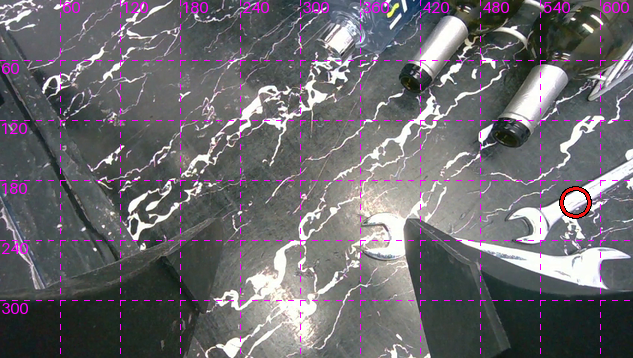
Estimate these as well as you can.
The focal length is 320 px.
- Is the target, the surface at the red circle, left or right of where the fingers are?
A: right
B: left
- A
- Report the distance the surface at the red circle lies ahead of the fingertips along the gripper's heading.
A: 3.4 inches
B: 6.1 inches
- A
